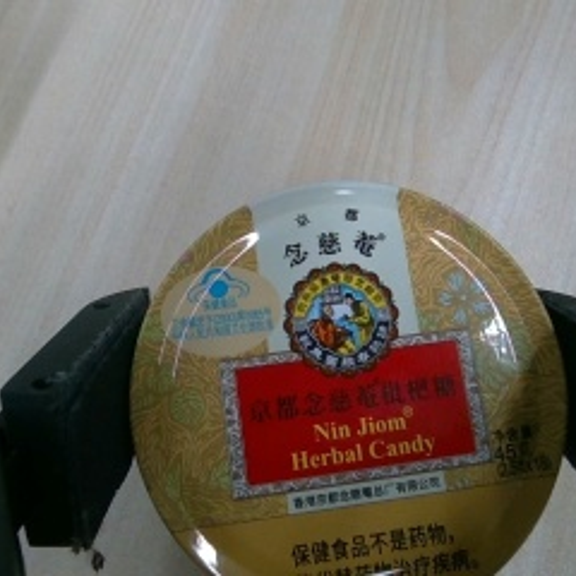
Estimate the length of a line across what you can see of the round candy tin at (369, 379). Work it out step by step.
Real size ≈ 6.6 cm
Edge pixels: (133, 379), (562, 379)
Size in the image = 562 - 133 = 429 px
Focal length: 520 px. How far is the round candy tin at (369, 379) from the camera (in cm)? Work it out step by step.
Depth = focal length × real size / size in the image = 520 × 6.6 / 429 = 8.0 cm
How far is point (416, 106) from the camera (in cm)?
14.0
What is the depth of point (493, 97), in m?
0.142
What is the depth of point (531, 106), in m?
0.142
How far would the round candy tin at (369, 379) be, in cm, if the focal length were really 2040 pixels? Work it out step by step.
Depth = focal length × real size / size in the image = 2040 × 6.6 / 429 = 31.4 cm
